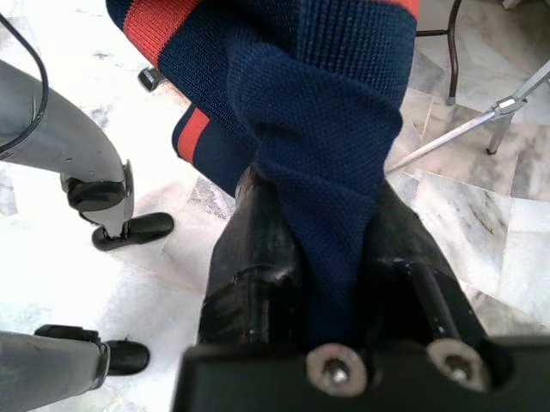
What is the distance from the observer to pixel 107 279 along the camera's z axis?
0.776 m

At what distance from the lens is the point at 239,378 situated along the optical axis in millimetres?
54

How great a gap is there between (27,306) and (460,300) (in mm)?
901

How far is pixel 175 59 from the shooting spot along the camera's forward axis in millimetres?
94

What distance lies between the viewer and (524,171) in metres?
1.104

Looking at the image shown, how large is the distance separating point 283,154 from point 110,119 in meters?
0.982

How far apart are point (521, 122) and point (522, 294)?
0.593 meters

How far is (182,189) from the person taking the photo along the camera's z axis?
883mm

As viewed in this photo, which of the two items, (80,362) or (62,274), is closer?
(80,362)

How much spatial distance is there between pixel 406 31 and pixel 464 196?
111.3 cm

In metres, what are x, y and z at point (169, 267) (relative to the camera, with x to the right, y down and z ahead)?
(-0.247, 0.155, 0.808)

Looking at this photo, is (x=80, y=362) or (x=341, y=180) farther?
(x=80, y=362)

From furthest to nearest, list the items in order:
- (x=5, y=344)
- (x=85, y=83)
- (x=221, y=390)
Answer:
(x=85, y=83), (x=5, y=344), (x=221, y=390)

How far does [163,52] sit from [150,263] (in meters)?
0.777

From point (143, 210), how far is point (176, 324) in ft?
0.933

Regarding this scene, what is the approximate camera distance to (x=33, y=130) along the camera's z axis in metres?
0.332

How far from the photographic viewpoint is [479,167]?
107.6cm

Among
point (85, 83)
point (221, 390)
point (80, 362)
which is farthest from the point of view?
point (85, 83)

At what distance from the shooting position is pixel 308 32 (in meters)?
0.057

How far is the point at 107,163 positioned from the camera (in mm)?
460

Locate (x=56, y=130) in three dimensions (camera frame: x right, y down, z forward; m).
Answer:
(-0.232, -0.075, 0.364)

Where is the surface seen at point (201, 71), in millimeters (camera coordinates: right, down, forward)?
(-20, -35, 92)

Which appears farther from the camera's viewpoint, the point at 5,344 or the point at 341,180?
the point at 5,344
